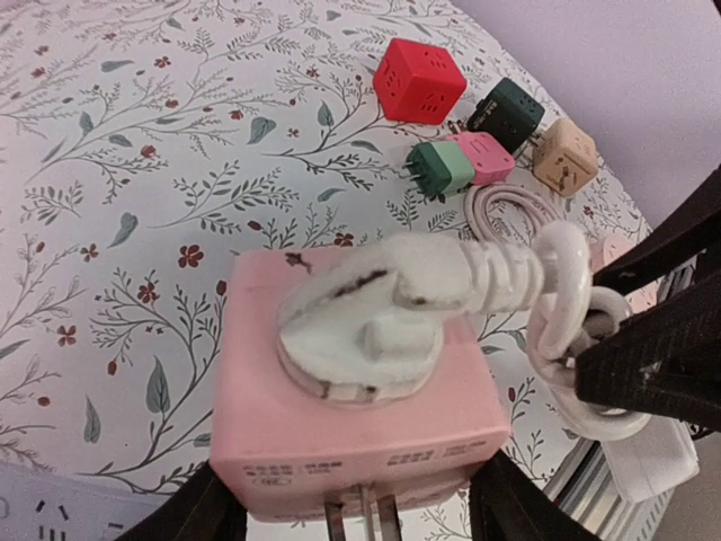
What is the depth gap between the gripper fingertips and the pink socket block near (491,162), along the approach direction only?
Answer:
10.7 inches
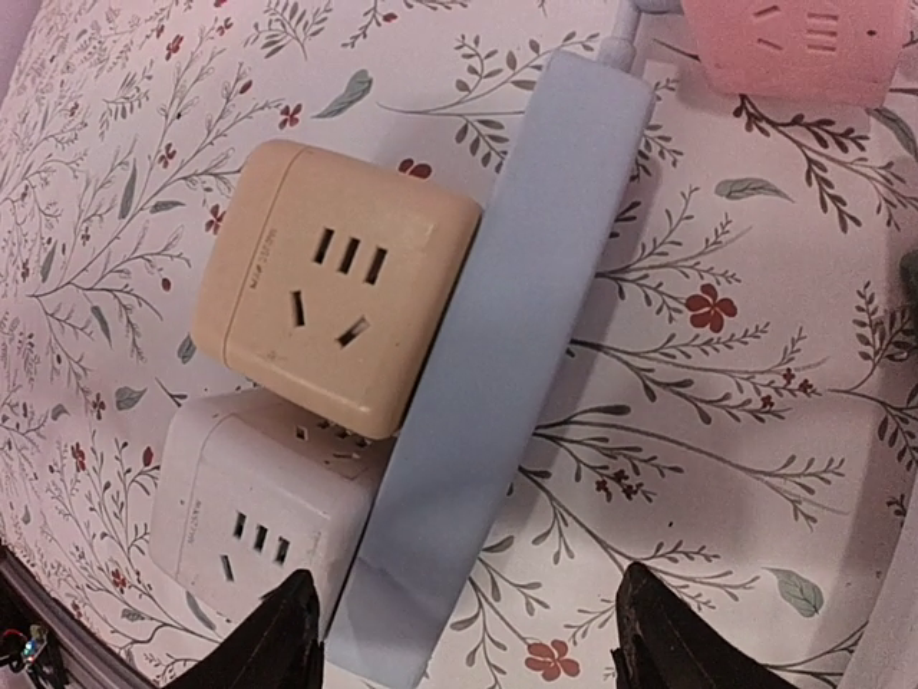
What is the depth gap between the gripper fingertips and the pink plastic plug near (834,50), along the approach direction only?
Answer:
1.8 inches
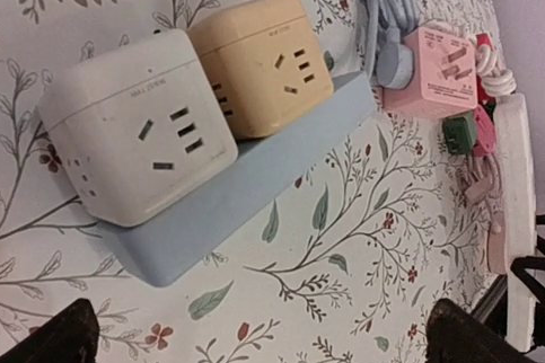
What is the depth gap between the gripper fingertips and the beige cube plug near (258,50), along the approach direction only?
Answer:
4.0 inches
